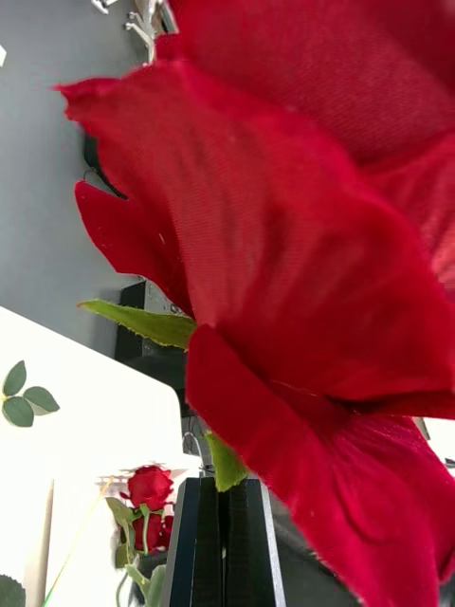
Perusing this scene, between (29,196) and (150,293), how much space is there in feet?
2.70

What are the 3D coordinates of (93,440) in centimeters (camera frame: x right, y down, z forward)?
(-22.5, 23.4, 63.1)

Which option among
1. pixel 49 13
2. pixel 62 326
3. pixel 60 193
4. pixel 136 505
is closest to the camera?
pixel 136 505

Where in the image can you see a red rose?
(314, 237)

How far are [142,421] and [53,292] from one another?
1.21 meters

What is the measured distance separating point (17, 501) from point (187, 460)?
28.3 cm

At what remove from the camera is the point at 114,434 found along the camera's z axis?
690mm

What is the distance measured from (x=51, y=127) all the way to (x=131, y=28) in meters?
2.45

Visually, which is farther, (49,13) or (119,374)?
(49,13)

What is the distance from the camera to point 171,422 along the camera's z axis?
0.91 m

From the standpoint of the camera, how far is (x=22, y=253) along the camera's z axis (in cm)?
164.7

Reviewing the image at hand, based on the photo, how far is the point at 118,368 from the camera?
764mm

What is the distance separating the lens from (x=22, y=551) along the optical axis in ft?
1.50

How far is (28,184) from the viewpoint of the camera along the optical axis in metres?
1.81

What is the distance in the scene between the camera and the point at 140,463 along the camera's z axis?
0.59 metres

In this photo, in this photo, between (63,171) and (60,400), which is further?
(63,171)

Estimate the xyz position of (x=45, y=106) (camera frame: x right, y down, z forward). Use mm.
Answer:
(-1029, -1131, 2109)

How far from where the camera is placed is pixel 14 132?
5.946 ft
